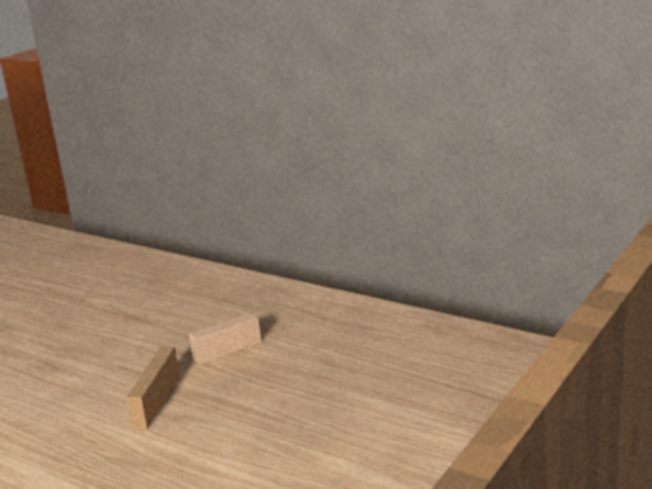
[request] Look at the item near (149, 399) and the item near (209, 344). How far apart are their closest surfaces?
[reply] Roughly 0.029 metres
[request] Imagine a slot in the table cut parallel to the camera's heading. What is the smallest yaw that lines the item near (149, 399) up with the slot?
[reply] Roughly 13 degrees
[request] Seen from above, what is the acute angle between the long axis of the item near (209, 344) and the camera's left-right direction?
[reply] Roughly 31 degrees
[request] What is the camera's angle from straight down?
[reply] Roughly 66 degrees
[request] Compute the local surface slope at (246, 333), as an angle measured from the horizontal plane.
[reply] Roughly 90 degrees
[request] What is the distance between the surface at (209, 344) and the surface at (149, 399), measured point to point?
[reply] Roughly 0.124 metres
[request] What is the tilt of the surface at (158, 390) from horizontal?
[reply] Roughly 90 degrees
